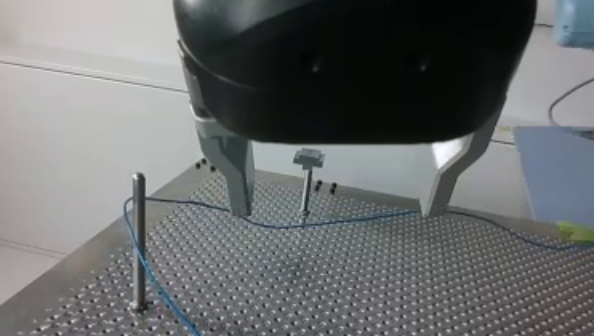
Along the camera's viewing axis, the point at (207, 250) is 668 mm out.
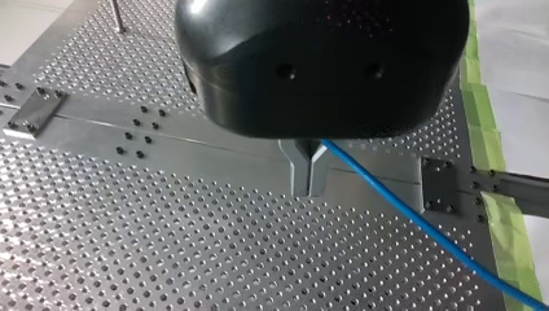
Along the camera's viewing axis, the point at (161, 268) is 476 mm out.
